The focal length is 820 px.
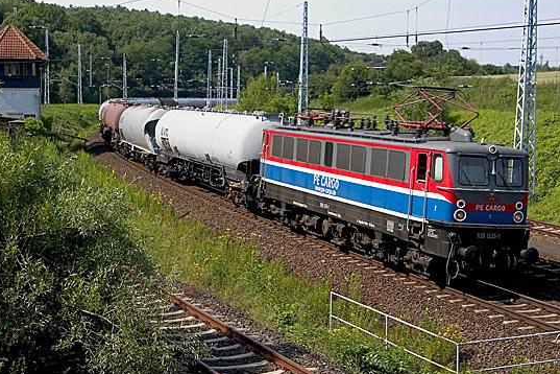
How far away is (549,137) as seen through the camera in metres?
34.6

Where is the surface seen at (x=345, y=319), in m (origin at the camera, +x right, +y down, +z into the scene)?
(1.25, 2.51, 15.64)

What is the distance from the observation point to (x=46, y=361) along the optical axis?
11030 mm

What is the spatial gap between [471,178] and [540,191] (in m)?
14.6

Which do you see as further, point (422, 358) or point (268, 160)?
point (268, 160)

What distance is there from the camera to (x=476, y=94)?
4766cm

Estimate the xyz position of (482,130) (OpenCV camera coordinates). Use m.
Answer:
(10.06, -2.83, 40.49)

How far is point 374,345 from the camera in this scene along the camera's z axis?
13317 mm

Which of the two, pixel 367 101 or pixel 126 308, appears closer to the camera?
pixel 126 308

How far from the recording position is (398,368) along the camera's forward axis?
40.5ft

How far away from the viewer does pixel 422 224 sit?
18133mm

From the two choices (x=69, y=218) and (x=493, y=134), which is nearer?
(x=69, y=218)

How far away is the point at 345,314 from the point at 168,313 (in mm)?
3389

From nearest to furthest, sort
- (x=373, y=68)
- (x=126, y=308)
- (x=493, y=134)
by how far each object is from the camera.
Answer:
(x=126, y=308) → (x=493, y=134) → (x=373, y=68)

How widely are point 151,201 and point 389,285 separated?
12.0 m

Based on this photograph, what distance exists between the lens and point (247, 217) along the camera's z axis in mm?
27126

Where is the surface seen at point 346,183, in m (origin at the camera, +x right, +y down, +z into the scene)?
(1.75, -0.10, 21.42)

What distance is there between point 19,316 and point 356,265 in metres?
11.3

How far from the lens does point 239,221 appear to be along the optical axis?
26208 millimetres

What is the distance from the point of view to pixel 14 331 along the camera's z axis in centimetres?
1016

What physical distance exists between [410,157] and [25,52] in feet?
105

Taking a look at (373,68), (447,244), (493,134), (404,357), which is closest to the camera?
(404,357)

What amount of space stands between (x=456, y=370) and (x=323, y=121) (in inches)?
560
